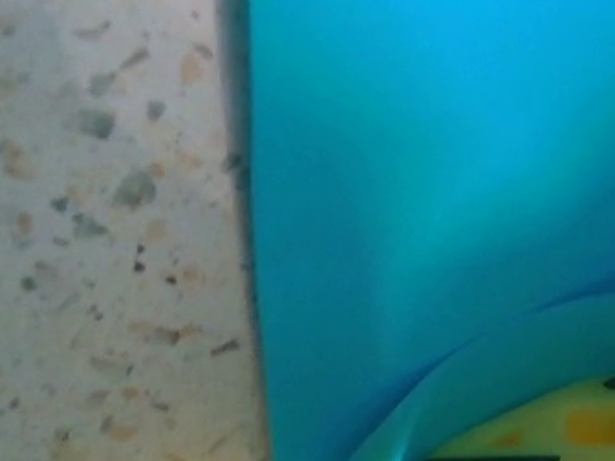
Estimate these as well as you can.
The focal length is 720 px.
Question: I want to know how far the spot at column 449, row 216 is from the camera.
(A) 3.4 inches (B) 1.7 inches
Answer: A

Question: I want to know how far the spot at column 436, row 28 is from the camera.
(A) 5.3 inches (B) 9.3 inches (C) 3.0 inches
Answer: C

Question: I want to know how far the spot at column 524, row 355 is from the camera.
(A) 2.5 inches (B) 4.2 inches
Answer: B

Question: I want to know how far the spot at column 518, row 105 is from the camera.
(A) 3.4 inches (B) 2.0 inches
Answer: A

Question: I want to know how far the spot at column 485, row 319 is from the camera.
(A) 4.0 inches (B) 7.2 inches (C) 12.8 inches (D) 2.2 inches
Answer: A

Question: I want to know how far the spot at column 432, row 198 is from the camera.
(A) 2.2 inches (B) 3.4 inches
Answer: B

